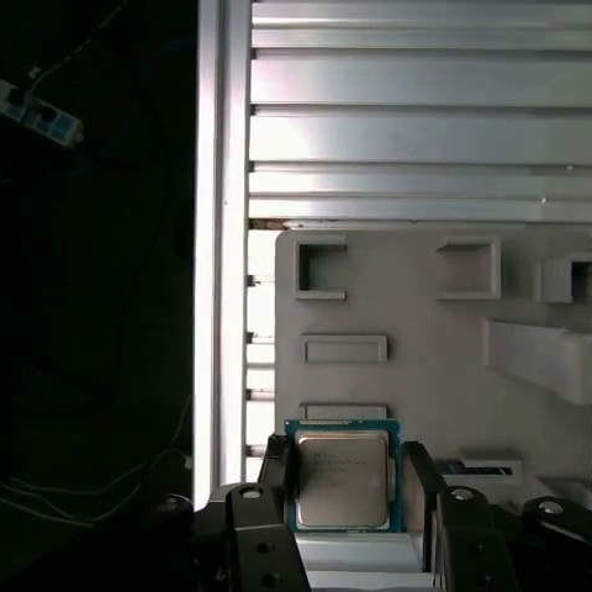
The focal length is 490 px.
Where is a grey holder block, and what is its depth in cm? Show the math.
Pixel: (590, 369)
Endpoints: (558, 395), (565, 329)
Size in the image = sqrt((565 - 558)^2 + (395 - 329)^2) = 66 px
Physical size: about 2.8 cm
Depth = focal length * physical size / size in the image = 490 * 2.8 / 66 = 20.8 cm
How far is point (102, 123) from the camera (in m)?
1.186
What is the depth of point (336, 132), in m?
0.340
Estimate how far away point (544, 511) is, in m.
0.106
